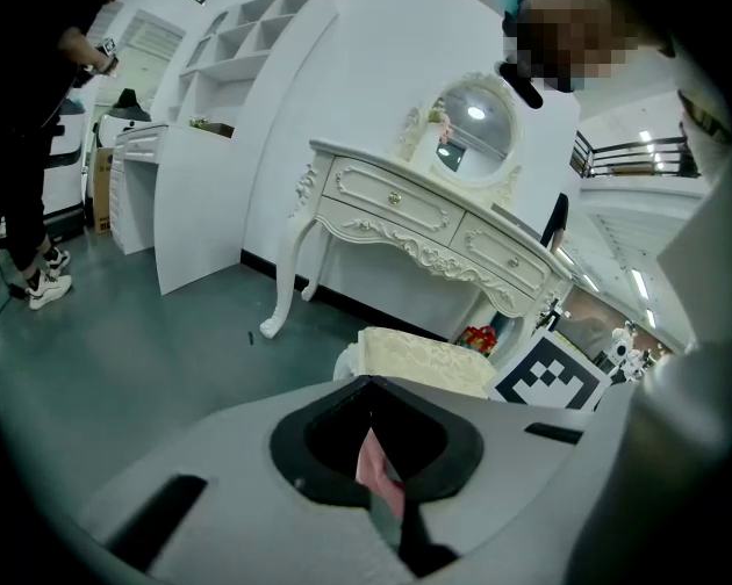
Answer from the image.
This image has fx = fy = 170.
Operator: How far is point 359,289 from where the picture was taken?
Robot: around 102.0 centimetres
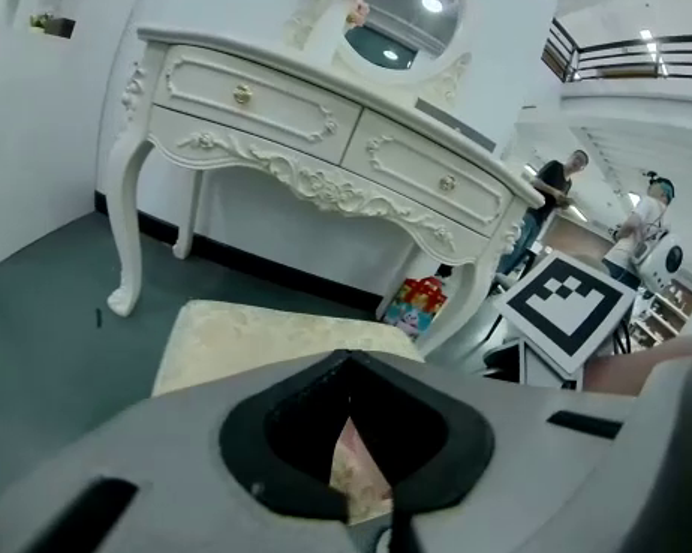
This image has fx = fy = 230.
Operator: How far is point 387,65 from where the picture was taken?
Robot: around 56.0 centimetres
